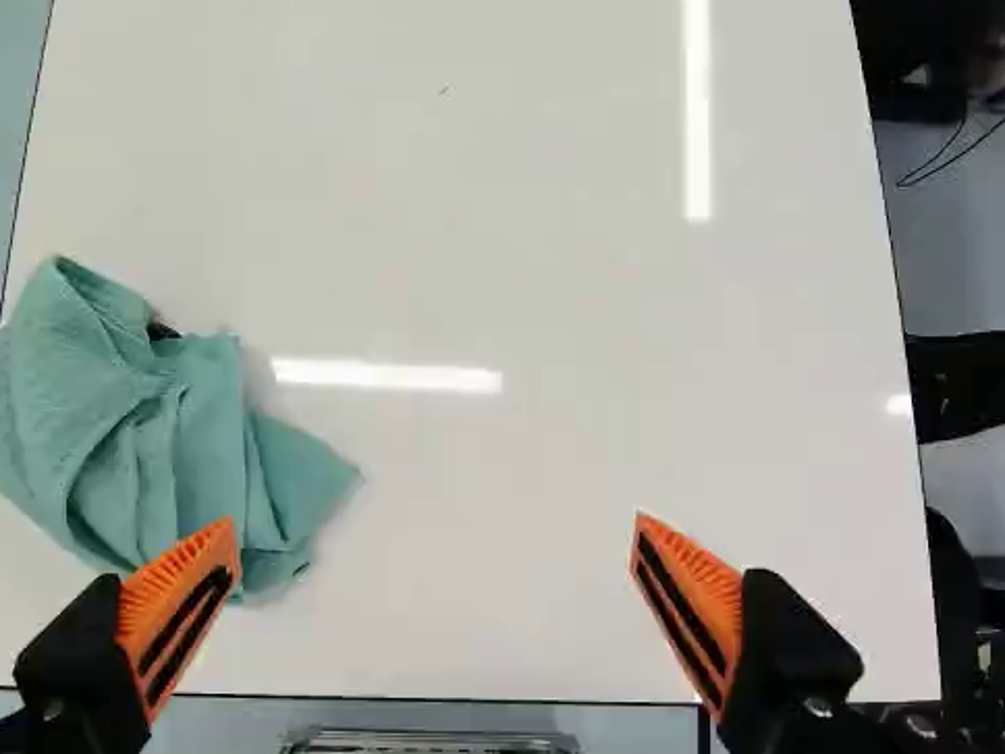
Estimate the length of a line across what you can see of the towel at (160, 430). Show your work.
Physical span ≈ 13.9 cm
Opposite edges: (87, 559), (216, 334)
Apparent span = √((216 - 87)² + (559 - 334)²) = 259 px
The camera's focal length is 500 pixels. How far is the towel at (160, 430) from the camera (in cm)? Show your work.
Depth = focal length · physical span / apparent span = 500 · 13.9 / 259 = 26.8 cm
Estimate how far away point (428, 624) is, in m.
0.29
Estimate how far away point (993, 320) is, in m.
1.13
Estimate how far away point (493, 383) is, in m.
0.32
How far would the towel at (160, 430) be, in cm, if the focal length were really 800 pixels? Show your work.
Depth = focal length · physical span / apparent span = 800 · 13.9 / 259 = 42.9 cm
